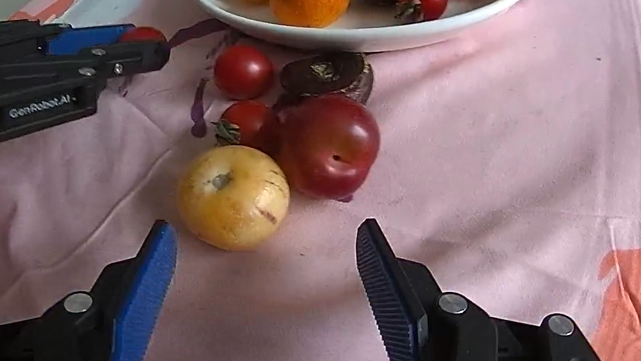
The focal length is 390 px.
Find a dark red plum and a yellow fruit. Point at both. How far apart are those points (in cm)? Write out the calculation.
Dark red plum: at (328, 145), depth ≈ 13.8 cm
Yellow fruit: at (232, 197), depth ≈ 13.6 cm
Offset across the image ≈ 3.9 cm
Depth offset = 13.8 - 13.6 = 0.2 cm
Total distance = √(offset across the image² + depth offset²) = √(3.9² + 0.2²) = 3.9 cm
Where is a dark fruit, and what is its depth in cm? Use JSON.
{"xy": [326, 75], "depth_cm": 18.3}
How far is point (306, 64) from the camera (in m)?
0.191
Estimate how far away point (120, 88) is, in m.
0.247
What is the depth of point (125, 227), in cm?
17.2
